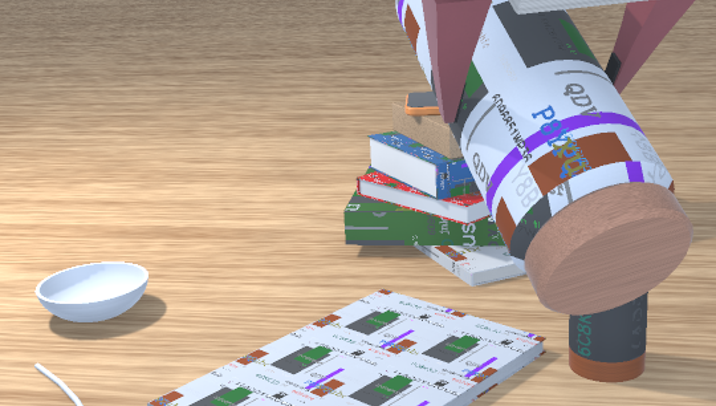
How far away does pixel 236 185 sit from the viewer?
1157 mm

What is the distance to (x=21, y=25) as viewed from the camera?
274.3 centimetres

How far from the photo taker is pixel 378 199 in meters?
0.922

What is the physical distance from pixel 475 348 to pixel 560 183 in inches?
15.81

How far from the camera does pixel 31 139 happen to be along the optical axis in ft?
4.695

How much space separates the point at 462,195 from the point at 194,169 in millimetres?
474

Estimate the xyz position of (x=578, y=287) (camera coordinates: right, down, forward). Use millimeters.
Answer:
(72, 28, 320)

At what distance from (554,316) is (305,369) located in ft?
0.687

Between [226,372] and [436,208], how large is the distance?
27.0 cm

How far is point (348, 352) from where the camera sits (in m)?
0.701

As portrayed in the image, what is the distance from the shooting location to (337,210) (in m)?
1.047

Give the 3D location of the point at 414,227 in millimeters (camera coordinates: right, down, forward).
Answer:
(51, 22, 891)

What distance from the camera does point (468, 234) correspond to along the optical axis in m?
0.884

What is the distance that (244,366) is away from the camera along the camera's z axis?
0.689 m

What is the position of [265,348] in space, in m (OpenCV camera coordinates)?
(-0.066, 0.105, 0.715)

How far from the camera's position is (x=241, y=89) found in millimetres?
1712
